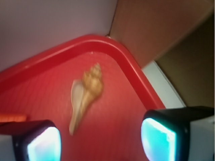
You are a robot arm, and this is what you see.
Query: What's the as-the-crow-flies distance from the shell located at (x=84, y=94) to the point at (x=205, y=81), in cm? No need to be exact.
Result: 14 cm
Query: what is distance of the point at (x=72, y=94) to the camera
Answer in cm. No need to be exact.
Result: 13 cm
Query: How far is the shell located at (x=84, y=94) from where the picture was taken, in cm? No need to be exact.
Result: 12 cm
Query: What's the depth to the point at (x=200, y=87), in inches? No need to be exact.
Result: 5 in
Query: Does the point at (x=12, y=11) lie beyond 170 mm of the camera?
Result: No
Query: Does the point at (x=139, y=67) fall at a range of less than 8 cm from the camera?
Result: No
